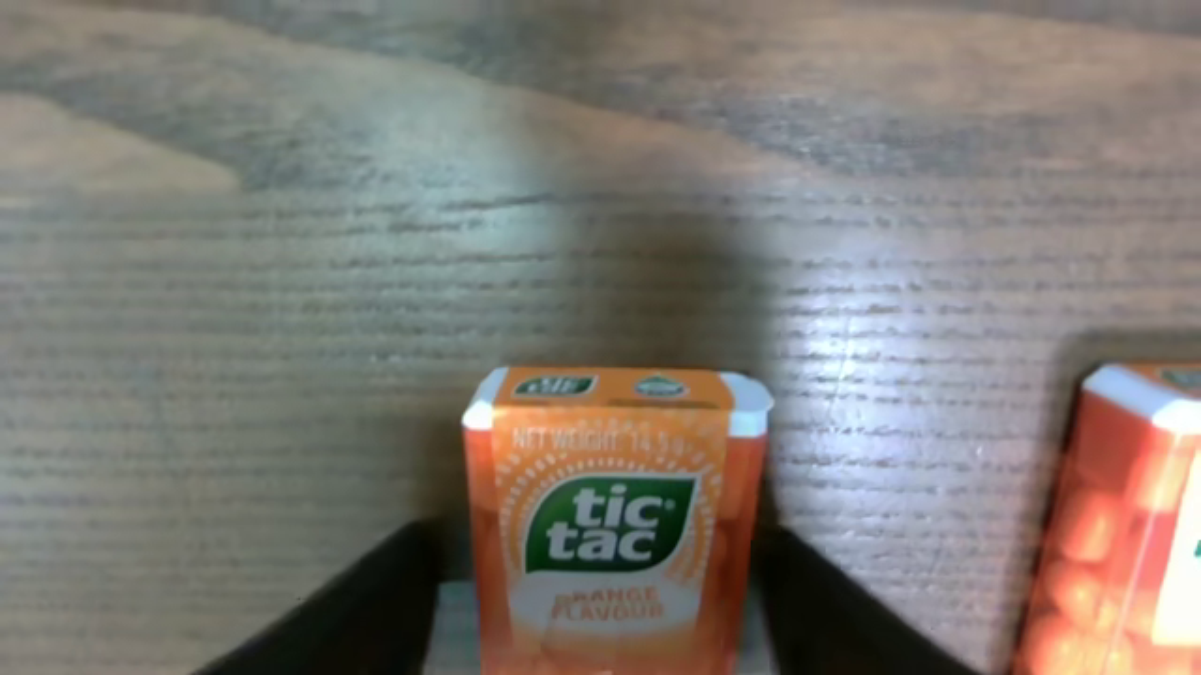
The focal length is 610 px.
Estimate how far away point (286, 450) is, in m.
0.092
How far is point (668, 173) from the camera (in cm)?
8.1
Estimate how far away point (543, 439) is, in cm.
7.5
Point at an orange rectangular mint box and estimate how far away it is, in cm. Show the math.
Location: (614, 450)
Edge pixels: (472, 519), (753, 523)
Size in pixels = sqrt((753 - 472)^2 + (523 - 519)^2) = 281 px
True size ≈ 3.7 cm
Distance from the camera = focal length * true size / size in pixels = 610 * 3.7 / 281 = 8.0 cm
